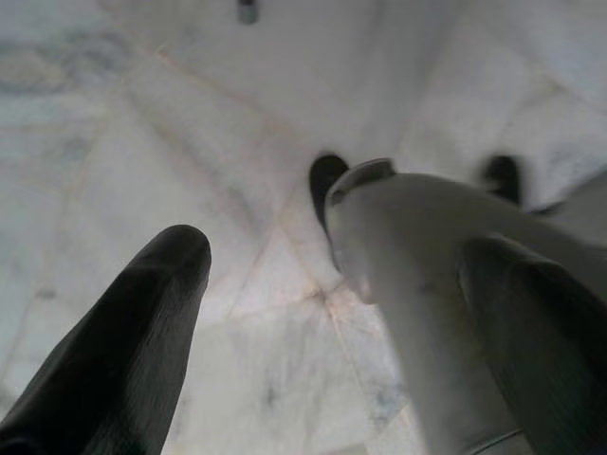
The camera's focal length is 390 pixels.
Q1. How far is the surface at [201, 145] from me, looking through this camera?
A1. 572mm

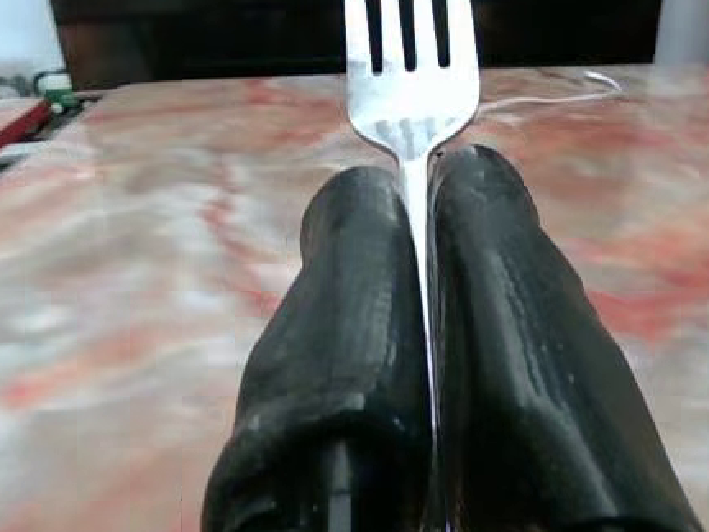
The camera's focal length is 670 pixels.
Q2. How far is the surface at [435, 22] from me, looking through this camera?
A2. 121mm

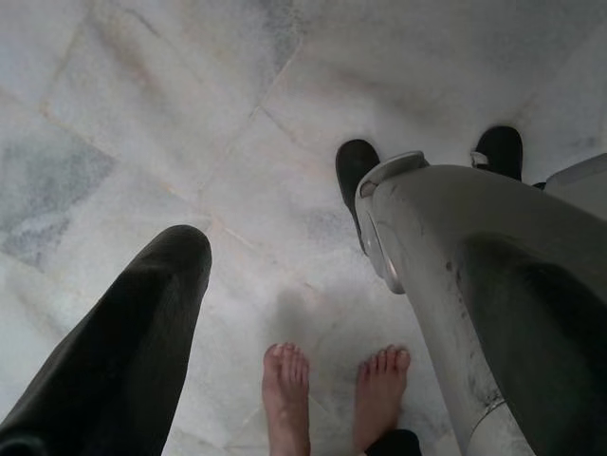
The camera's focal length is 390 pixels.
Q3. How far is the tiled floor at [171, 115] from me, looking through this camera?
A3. 575mm

